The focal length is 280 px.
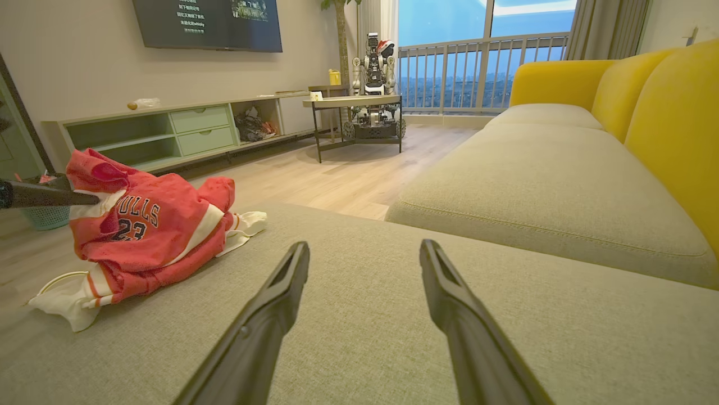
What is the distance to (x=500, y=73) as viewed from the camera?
3.05m

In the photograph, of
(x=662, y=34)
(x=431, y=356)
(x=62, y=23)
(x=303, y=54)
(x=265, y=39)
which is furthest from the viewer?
(x=303, y=54)

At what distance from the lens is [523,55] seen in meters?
2.88

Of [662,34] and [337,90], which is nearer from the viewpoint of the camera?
[662,34]

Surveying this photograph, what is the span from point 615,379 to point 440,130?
3.20 m

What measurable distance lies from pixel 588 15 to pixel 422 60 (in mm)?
1660

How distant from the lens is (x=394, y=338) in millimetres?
217

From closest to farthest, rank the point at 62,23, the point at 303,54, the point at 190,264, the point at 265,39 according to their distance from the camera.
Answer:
the point at 190,264
the point at 62,23
the point at 265,39
the point at 303,54

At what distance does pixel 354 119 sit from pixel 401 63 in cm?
130.3

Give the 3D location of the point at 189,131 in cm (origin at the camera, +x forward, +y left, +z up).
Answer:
(188.8, 116.7, 48.1)

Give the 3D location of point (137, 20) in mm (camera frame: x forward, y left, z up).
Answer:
(1708, 1426, 1161)

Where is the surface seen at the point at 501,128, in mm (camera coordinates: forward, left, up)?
(1138, -582, 299)

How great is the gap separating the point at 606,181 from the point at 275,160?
7.210ft

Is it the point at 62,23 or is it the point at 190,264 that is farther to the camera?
the point at 62,23

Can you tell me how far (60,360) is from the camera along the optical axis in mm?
225

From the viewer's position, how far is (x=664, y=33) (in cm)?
166.8

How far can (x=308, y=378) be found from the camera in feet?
0.63

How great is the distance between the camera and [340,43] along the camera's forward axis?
3101 millimetres

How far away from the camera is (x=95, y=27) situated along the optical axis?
1.55 metres

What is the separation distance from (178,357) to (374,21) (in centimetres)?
395.9

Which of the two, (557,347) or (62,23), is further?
(62,23)

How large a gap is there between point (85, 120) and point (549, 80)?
300.6 cm

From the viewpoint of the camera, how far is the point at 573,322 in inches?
8.75
